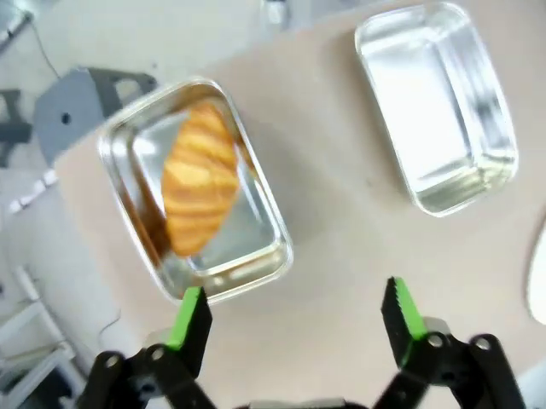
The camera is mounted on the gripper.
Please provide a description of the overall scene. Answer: The image shows a beige surface viewed from above, with two rectangular metal trays resting on it. The tray on the left contains a golden-brown croissant, whereas the tray on the right is empty. Two dark gripper fingers with green tips extend from the bottom edge, and grey equipment is visible in the blurred background on the left.
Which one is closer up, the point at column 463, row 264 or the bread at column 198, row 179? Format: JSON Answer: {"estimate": "bread at column 198, row 179"}
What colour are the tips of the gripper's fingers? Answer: The tips of the gripper's fingers are bright green.
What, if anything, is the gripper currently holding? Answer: Nothing; the gripper is empty.
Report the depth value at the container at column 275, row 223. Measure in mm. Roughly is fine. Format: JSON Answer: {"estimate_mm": 308}
